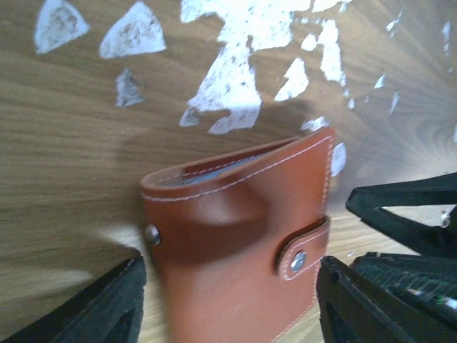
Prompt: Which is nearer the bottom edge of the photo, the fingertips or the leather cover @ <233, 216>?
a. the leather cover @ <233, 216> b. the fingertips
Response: b

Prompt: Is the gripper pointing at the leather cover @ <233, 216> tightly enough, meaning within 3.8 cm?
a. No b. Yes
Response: b

